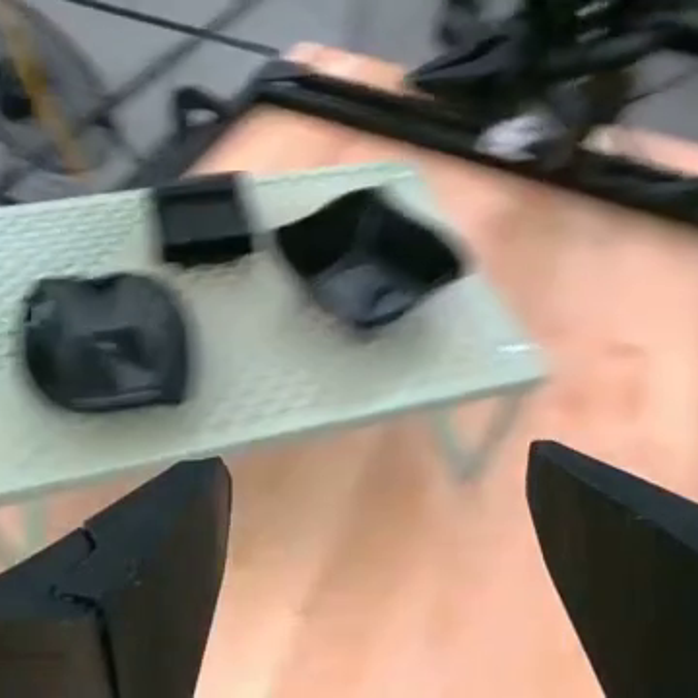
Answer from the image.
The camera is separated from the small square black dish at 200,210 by 0.383 metres.
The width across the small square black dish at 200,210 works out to 0.052 metres.
